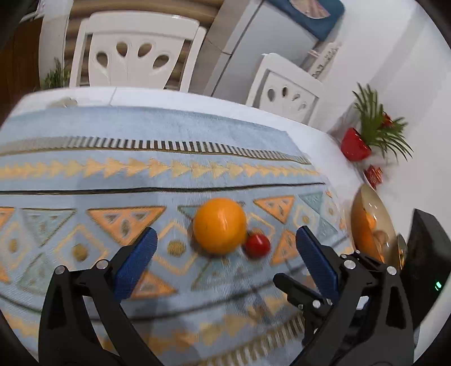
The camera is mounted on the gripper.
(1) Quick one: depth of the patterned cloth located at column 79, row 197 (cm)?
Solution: 13.3 cm
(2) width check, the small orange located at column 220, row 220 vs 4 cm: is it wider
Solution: yes
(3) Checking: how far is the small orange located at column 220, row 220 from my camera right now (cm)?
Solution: 14.7 cm
